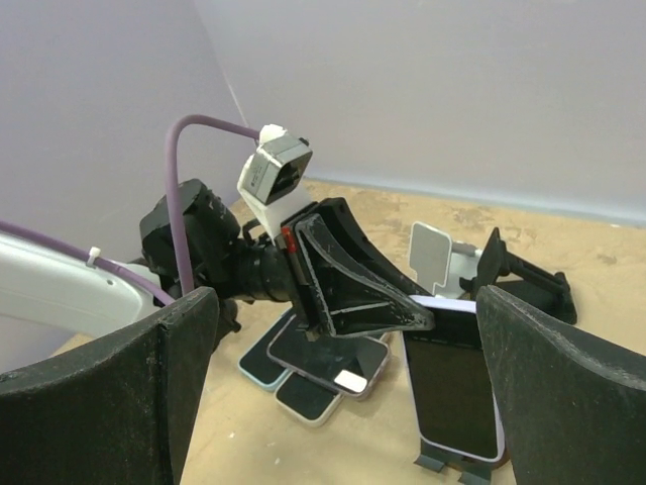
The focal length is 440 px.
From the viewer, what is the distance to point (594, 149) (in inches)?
21.56

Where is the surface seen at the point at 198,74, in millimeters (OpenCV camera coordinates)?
(-242, -328, 876)

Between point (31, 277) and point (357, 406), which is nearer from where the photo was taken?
point (31, 277)

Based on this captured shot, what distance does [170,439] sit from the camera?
0.111 metres

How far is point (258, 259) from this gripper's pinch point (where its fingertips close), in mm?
228

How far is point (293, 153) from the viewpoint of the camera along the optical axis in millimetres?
310

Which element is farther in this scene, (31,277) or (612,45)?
(612,45)

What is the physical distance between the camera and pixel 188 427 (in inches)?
4.88

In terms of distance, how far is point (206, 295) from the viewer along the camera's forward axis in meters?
0.140

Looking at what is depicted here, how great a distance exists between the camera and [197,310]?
130mm

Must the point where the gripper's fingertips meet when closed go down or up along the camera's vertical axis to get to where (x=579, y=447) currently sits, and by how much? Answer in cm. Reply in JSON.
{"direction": "down", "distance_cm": 2.1}

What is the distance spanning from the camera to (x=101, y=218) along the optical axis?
2.593 feet

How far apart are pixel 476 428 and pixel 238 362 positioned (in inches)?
12.62

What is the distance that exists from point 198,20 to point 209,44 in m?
0.046

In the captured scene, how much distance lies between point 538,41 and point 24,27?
71.1 cm

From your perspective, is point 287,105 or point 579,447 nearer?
point 579,447

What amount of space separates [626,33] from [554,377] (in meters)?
0.523

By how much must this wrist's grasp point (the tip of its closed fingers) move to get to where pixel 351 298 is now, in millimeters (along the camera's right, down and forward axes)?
(14, 26, 191)

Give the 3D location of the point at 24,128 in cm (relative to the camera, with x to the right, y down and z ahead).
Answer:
(-44.7, -17.0, 68.5)

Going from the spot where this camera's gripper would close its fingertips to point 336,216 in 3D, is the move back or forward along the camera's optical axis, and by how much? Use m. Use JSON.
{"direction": "forward", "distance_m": 0.193}

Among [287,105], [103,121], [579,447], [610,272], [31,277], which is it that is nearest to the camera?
[579,447]

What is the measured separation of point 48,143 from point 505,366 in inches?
30.91

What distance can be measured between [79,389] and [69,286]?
29.8 cm

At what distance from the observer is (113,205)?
31.48 inches

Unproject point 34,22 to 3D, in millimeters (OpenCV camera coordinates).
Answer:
(-423, -323, 673)

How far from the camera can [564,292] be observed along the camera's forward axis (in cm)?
46.8

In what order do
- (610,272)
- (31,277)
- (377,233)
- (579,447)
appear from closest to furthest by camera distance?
(579,447)
(31,277)
(610,272)
(377,233)
